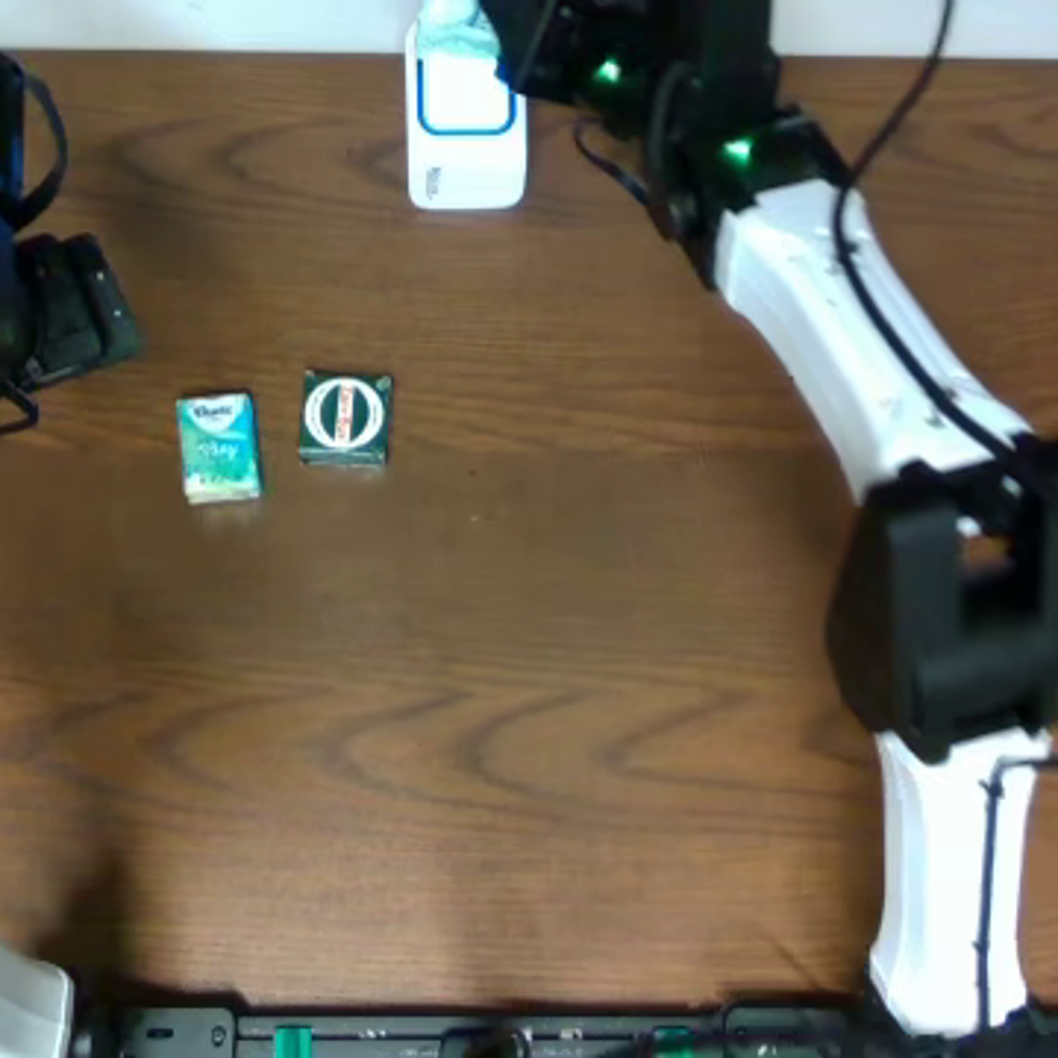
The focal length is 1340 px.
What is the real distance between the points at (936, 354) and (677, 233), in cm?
15.3
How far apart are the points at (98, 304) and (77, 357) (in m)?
0.038
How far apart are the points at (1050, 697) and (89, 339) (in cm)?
46.8
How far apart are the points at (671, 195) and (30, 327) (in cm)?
31.4
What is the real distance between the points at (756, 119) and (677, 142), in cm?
4.3
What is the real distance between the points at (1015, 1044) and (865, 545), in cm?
31.1
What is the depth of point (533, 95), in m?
0.761
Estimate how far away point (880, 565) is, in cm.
53.0
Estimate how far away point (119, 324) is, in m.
0.686
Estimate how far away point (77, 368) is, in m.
0.669
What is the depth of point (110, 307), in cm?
68.6
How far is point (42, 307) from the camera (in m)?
0.662
